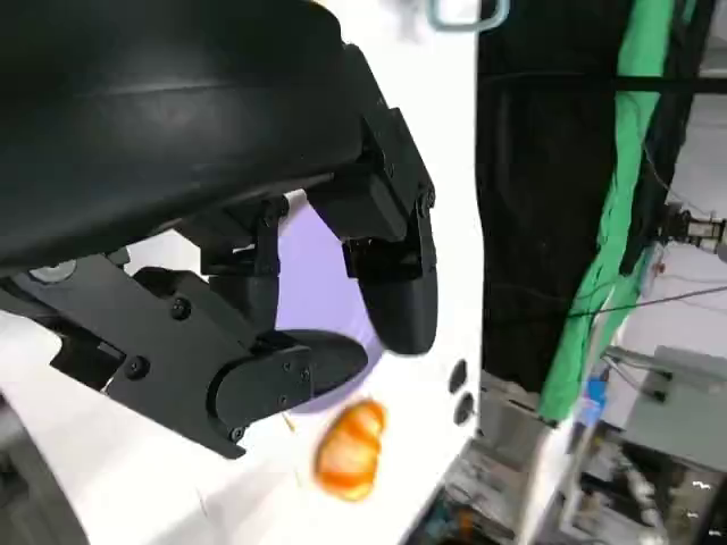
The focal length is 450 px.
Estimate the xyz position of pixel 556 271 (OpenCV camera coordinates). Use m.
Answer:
(0.370, -0.005, 0.887)

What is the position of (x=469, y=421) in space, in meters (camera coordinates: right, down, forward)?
(0.171, 0.253, 0.761)

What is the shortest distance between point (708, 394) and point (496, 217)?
85.5cm

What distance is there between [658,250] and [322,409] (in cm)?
156.2

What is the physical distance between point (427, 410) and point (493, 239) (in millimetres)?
452

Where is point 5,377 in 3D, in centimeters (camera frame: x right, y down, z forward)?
(-17.6, 5.0, 21.3)

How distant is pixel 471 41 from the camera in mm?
485

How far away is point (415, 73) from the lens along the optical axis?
1.378 ft

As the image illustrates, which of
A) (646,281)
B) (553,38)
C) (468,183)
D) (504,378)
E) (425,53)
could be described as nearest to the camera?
(425,53)

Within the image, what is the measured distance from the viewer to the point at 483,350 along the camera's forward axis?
1023mm

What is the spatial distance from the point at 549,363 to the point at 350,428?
0.638 metres

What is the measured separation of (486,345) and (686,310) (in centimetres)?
105.7

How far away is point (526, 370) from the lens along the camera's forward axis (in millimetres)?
973

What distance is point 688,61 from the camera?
3.666ft

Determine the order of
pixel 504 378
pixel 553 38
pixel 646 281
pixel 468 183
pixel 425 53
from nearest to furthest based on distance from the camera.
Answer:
pixel 425 53
pixel 468 183
pixel 553 38
pixel 504 378
pixel 646 281

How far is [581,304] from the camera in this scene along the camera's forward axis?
87.5cm

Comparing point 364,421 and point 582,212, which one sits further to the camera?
point 582,212

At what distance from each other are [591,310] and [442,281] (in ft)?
1.578

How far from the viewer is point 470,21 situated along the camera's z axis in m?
0.468

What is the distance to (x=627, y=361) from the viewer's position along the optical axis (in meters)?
1.367

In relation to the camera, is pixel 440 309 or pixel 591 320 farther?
pixel 591 320

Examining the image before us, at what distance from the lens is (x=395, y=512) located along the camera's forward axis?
60.3 centimetres
